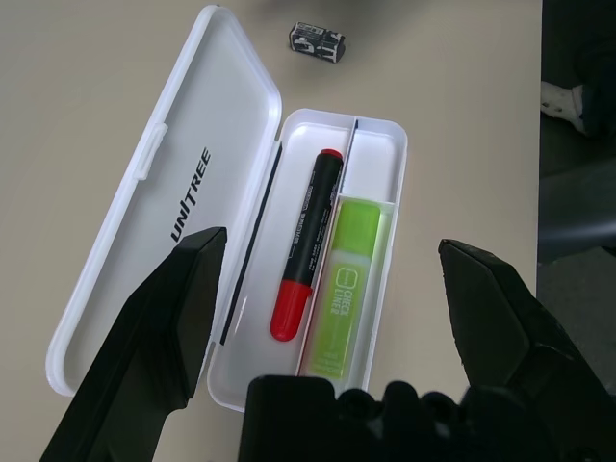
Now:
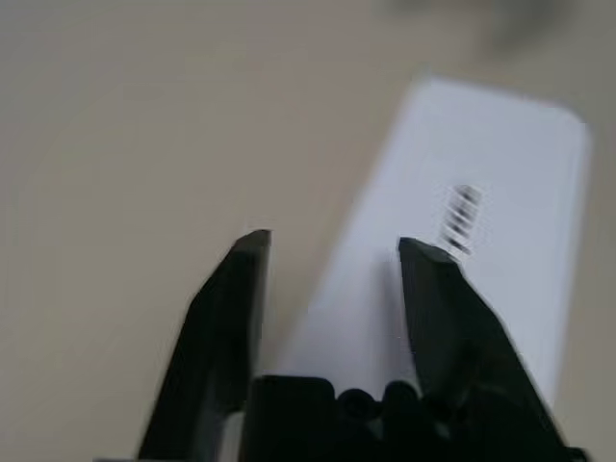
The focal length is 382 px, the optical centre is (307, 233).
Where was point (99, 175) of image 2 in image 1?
[69, 227]
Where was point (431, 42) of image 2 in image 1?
[317, 75]
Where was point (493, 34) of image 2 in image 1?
[364, 62]
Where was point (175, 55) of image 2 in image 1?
[108, 108]
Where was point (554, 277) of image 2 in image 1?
[406, 258]
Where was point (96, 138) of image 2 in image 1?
[58, 194]
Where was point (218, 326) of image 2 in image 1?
on the gripper
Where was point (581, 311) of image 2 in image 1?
[423, 278]
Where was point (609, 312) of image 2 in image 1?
[440, 276]
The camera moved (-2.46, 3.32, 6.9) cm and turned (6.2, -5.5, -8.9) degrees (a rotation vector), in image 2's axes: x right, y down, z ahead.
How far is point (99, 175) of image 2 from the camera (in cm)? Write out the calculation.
Match in image 1: (69, 227)
Lens distortion: small
Without the rotation = (69, 227) rotated by (-6.2, 5.5, 8.9) degrees = (118, 235)
Shift in y = 235 - 175 = 60 px
Pixels from centre = 235 - 233 = 2 px
Depth = (focal length * move down - pixels from centre * move ahead) / shift = (382 * 3.32 - 2 * 6.9) / 60 = (1268.24 - 13.8) / 60 = 1254.44 / 60 = 20.9 cm
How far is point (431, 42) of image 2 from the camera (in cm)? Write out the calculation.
Match in image 1: (317, 75)
Lens distortion: small
Without the rotation = (317, 75) rotated by (-6.2, 5.5, 8.9) degrees = (373, 126)
Shift in y = 126 - 42 = 84 px
Pixels from centre = 126 - 233 = -107 px
Depth = (focal length * move down - pixels from centre * move ahead) / shift = (382 * 3.32 - (-107) * 6.9) / 84 = (1268.24 - (-738.3)) / 84 = 2006.54 / 84 = 23.9 cm
